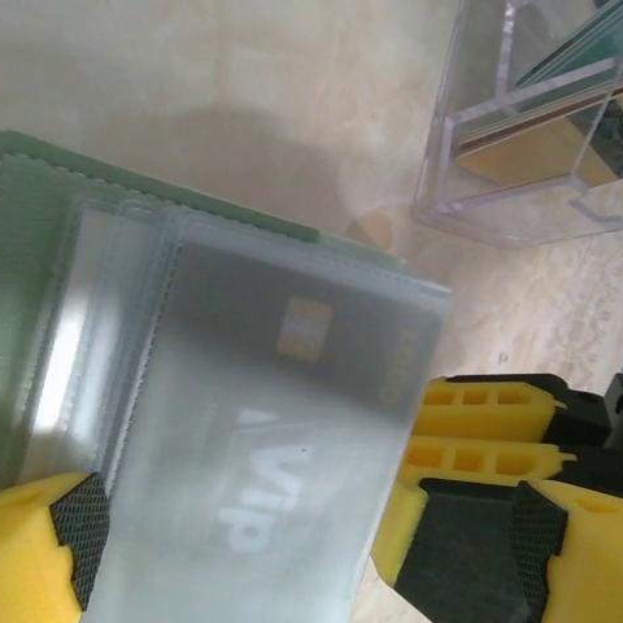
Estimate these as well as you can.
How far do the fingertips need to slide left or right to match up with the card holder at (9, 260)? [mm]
Left: 49 mm.
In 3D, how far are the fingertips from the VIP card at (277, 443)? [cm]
2 cm.
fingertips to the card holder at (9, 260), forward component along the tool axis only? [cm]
1 cm.
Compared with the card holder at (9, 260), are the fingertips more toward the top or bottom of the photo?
Bottom.
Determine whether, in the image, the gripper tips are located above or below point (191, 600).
Above.
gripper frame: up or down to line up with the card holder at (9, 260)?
Up.
